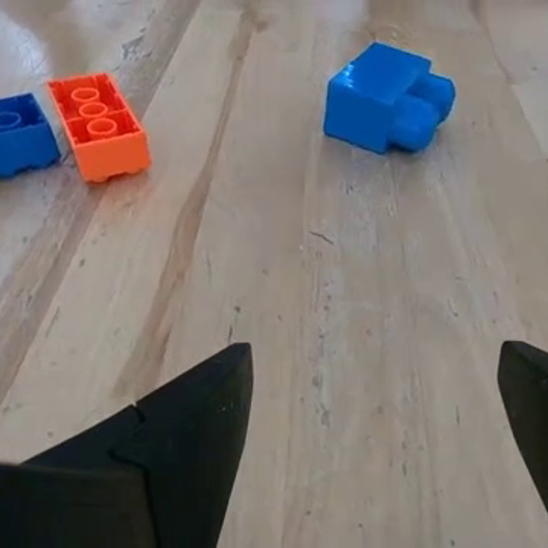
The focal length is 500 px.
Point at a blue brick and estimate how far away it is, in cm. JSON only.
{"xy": [390, 99], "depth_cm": 25.4}
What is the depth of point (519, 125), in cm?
31.2
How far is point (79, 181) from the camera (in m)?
0.236
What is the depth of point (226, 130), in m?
0.277
